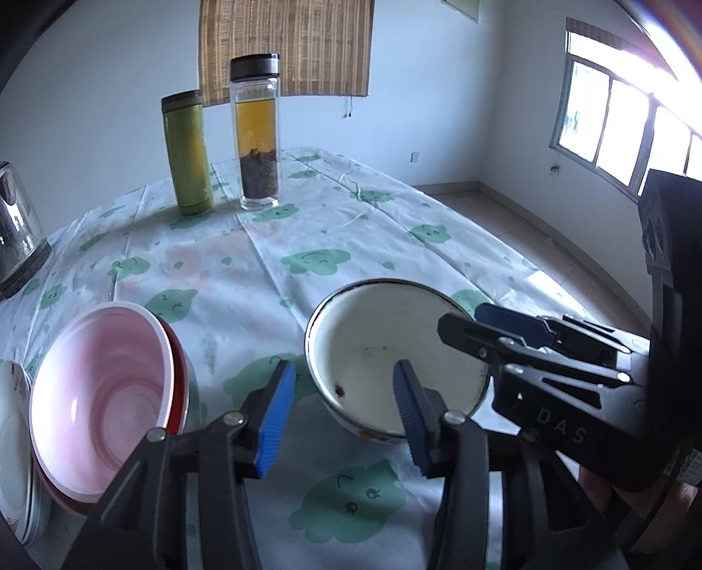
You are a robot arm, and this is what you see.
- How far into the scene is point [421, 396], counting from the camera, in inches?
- I'd estimate 3.4 in.
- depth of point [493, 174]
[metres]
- 2.571 m or so.
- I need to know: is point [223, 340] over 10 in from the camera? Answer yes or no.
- no
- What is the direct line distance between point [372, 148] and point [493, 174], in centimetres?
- That's roughly 171.3 cm.
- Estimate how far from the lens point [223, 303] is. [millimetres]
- Depth: 216 mm.
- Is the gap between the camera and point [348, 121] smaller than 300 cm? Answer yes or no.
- yes
